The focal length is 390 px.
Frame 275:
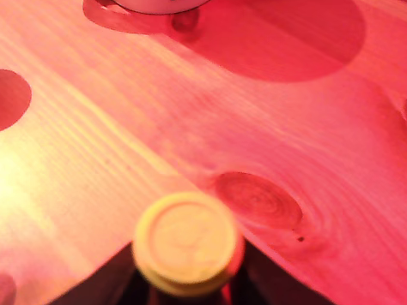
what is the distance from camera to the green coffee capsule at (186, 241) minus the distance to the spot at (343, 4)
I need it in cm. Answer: -11.5
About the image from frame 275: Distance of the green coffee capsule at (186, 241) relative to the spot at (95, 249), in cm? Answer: 5.2
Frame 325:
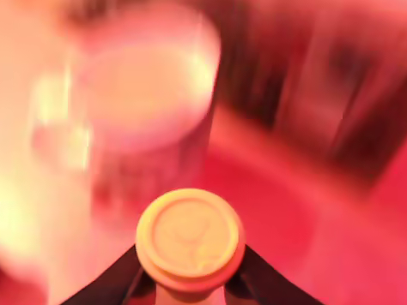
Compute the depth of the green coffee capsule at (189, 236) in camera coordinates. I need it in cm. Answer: 10.6
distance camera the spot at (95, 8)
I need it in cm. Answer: 38.5
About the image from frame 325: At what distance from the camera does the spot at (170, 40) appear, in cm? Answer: 22.4
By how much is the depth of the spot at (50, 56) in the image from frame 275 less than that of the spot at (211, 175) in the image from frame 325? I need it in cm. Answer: 7.1
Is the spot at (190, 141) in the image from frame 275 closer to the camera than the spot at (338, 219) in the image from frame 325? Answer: Yes
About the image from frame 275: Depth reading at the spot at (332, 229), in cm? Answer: 14.6
